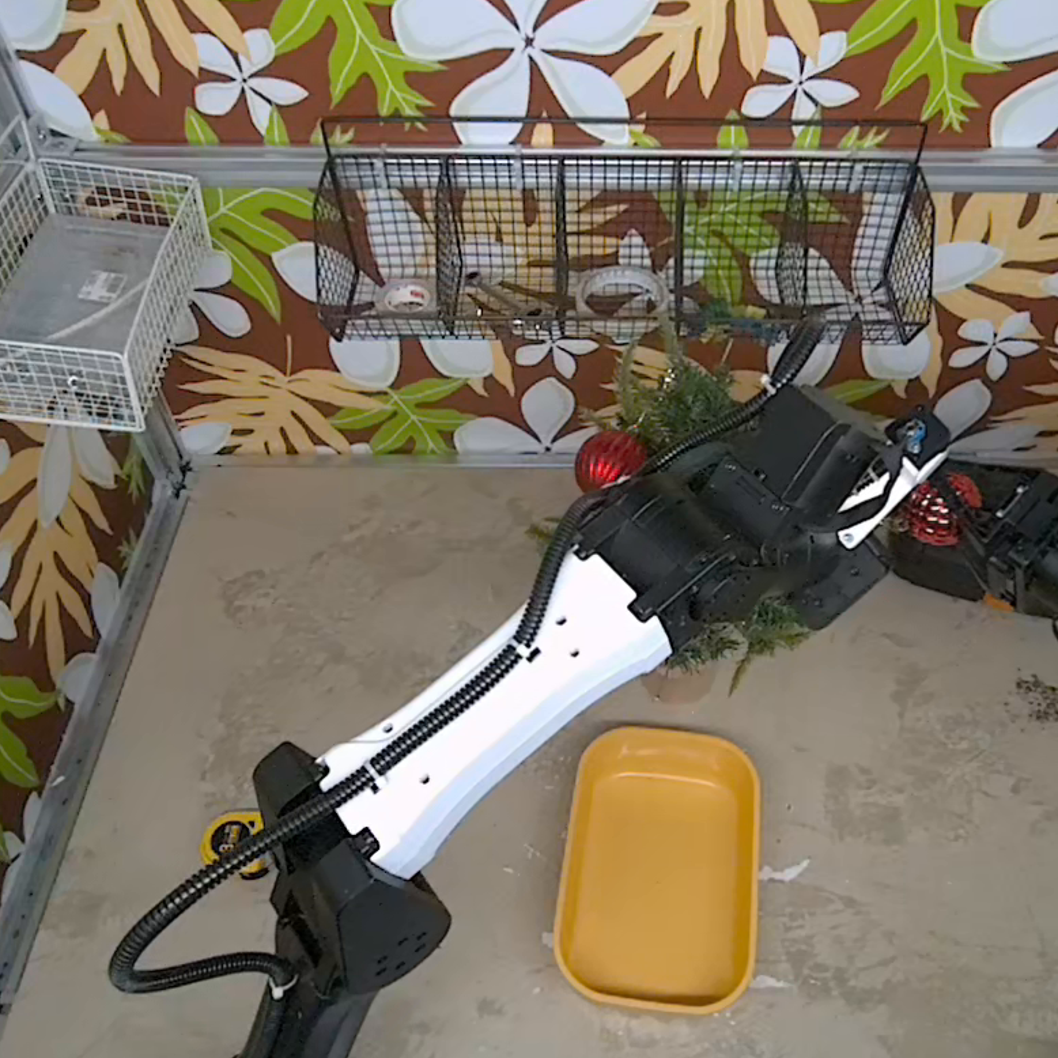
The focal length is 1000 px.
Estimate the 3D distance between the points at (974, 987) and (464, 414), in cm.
82.2
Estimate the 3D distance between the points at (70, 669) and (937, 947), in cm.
90.1
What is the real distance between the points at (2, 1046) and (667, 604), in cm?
72.8
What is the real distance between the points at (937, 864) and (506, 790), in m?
0.57
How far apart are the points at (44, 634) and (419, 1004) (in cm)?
52.7
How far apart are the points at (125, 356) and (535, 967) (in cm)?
60.2
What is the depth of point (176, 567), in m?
1.13
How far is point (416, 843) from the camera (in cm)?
47.6
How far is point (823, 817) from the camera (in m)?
0.94
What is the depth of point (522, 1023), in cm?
82.8
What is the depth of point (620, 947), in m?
0.86
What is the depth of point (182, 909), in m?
0.42
